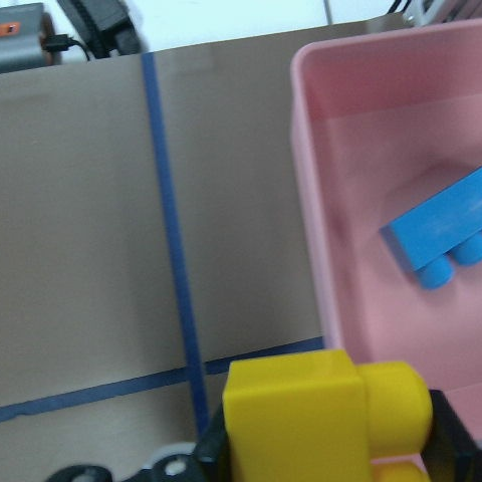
(1) distance left right from fingers to the yellow block @ (310, 417)? Measure in metres.
Solution: 0.010 meters to the left
